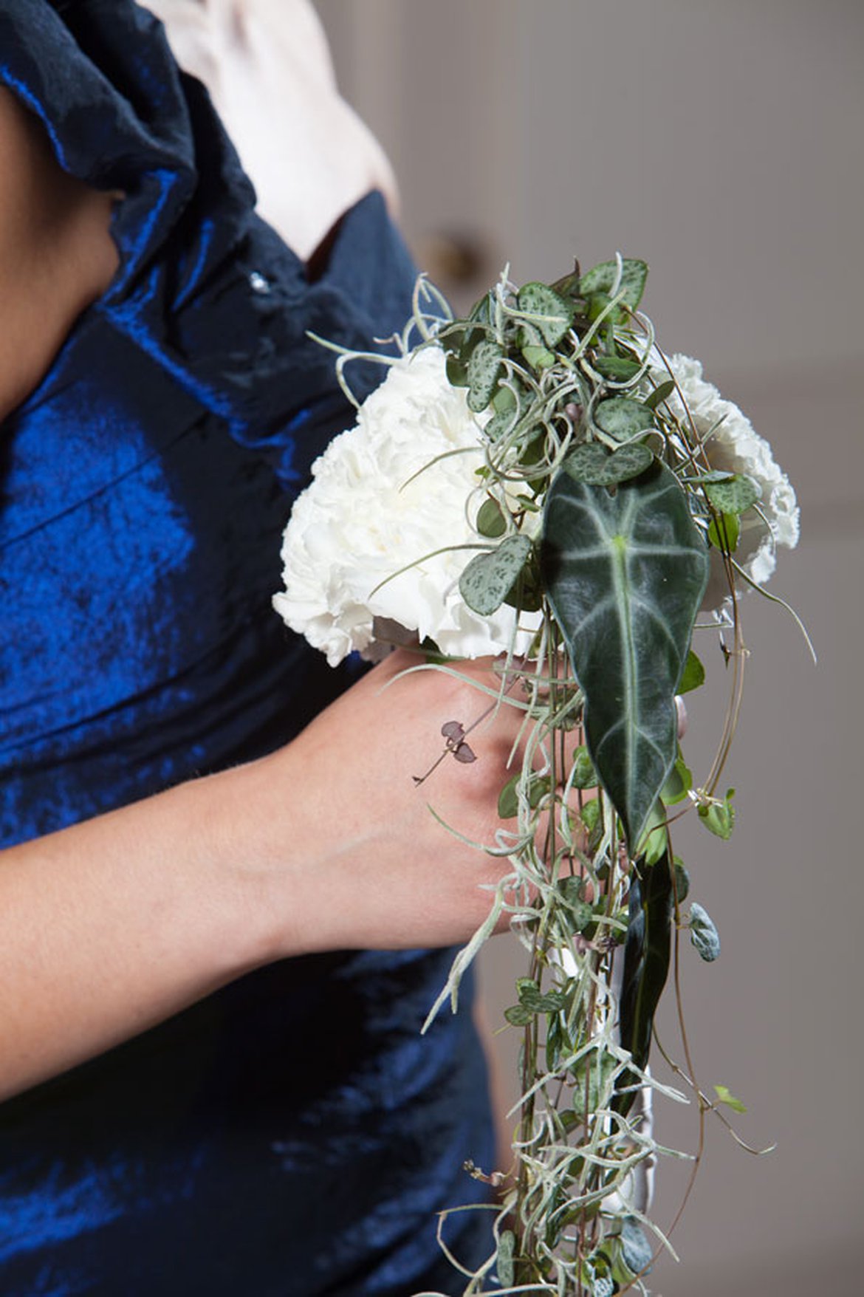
A gripper closing on the white carnation at (394, 523) needs an opening of about 7.6 centimeters.
Lengthwise, the dark green alocasia leaf at (625, 622) comes in at around 9.0 centimeters.
The white carnation at (394, 523) is at a depth of 57.9 centimeters.
The camera is separated from the dark green alocasia leaf at (625, 622) by 50.8 centimeters.
